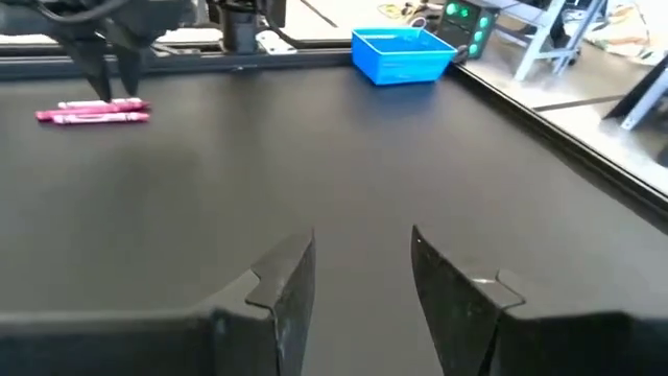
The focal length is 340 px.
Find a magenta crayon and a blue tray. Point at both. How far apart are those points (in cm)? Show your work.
Magenta crayon: at (121, 116), depth: about 38.4 cm
Blue tray: at (402, 55), depth: about 51.6 cm
Gap in the image plane: about 36.7 cm
Depth gap = 51.6 - 38.4 = 13.2 cm
Total distance = sqrt(gap in the image plane^2 + depth gap^2) = sqrt(36.7^2 + 13.2^2) = 39.0 cm
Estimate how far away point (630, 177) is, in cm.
40.0
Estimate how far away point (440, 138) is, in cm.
44.6
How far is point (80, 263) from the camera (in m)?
0.25
